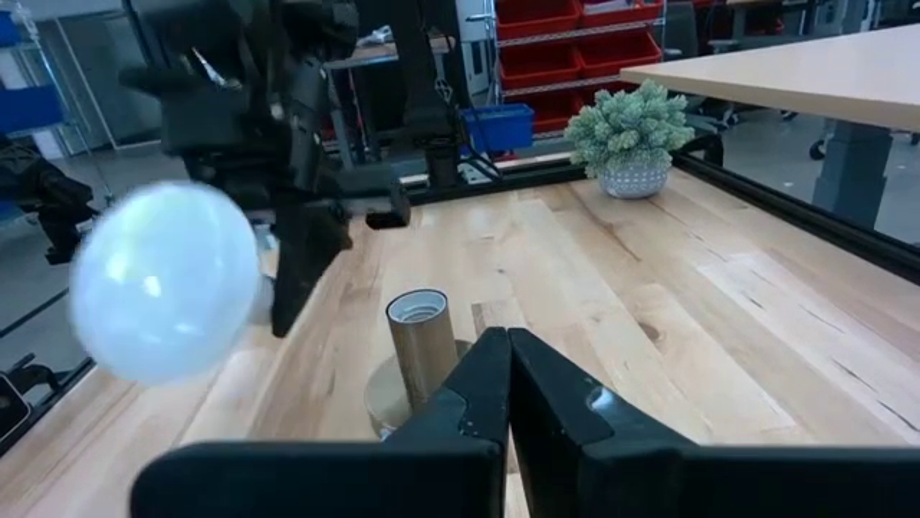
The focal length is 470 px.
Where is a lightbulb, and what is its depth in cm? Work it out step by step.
Location: (164, 271)
Edges: (150, 186), (177, 377)
Size in the image = √((177 - 150)² + (377 - 186)²) = 193 px
Actual size ≈ 8.7 cm
Distance = focal length · actual size / size in the image = 470 · 8.7 / 193 = 21.2 cm
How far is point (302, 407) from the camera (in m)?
0.339
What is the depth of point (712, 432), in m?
0.270
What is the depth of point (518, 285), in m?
0.456
